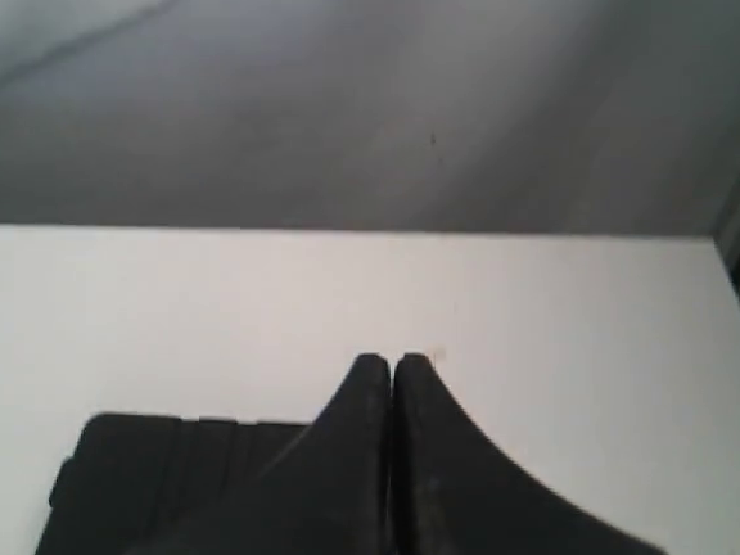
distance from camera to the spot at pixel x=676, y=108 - 85.4 cm
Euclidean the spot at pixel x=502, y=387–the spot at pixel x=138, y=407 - 28.7 cm
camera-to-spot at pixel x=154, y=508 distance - 39.7 cm
